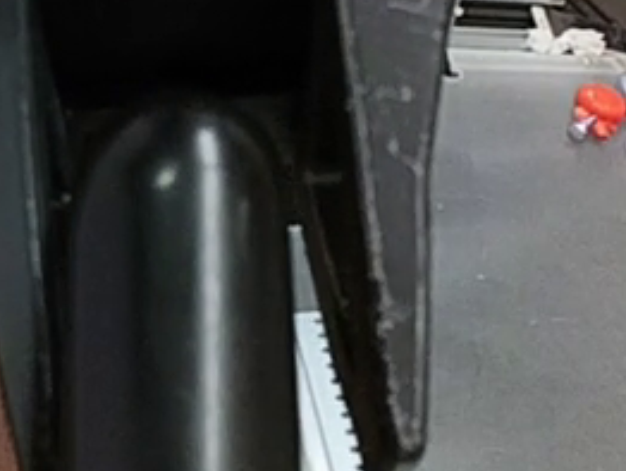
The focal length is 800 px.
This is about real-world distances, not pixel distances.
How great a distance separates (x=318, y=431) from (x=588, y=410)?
0.16m

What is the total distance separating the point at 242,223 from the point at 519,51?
744mm

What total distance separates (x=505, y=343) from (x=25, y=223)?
427 mm

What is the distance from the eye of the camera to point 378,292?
0.289ft

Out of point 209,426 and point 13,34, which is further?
point 13,34

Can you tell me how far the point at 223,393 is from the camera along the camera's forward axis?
71mm

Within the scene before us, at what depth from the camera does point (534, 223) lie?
0.57 meters

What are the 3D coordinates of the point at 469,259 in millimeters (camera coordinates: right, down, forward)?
(104, 17, 531)

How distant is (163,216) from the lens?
0.07 metres

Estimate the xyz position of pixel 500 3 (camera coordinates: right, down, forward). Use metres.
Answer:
(0.216, -0.253, 0.863)

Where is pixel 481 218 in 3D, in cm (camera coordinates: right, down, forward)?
(11.9, -1.0, 56.4)

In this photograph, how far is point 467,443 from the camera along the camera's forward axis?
16.57 inches

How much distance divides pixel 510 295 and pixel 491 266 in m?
0.03

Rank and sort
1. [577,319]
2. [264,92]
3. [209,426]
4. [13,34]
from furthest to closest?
[577,319] → [264,92] → [13,34] → [209,426]

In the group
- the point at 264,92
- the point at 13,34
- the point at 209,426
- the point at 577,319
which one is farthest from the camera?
the point at 577,319

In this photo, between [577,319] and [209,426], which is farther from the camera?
[577,319]

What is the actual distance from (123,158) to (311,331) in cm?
39.1

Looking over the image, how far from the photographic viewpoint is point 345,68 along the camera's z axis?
0.10 m

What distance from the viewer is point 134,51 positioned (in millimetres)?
130

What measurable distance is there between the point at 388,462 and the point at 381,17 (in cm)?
5.3

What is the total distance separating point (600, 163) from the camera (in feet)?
2.11

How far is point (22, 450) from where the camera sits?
0.258 ft

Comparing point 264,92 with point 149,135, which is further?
point 264,92
